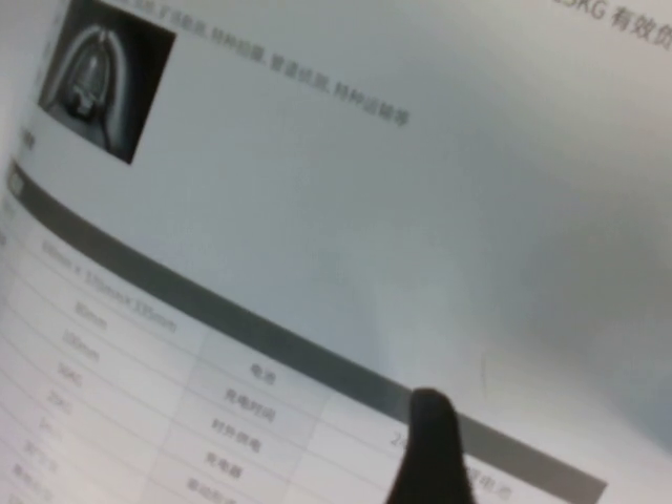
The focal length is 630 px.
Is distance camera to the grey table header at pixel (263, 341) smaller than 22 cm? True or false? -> True.
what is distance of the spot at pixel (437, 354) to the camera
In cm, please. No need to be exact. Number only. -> 14
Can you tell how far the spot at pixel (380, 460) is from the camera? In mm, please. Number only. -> 146
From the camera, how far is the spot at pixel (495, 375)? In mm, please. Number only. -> 141
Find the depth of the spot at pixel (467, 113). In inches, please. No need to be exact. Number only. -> 5
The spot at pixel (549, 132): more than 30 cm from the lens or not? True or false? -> False.
